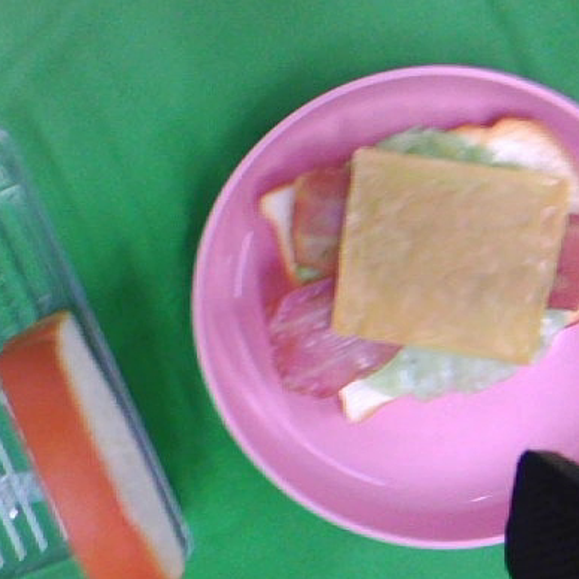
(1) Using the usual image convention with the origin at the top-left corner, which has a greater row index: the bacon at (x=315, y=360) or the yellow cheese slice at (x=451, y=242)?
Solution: The bacon
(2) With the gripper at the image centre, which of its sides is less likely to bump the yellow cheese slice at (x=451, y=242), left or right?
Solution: Left
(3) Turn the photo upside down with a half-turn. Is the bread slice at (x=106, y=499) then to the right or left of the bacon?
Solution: Right
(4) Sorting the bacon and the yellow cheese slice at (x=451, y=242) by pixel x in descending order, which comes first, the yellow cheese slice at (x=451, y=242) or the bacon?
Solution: The yellow cheese slice
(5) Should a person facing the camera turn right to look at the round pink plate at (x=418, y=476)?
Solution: No
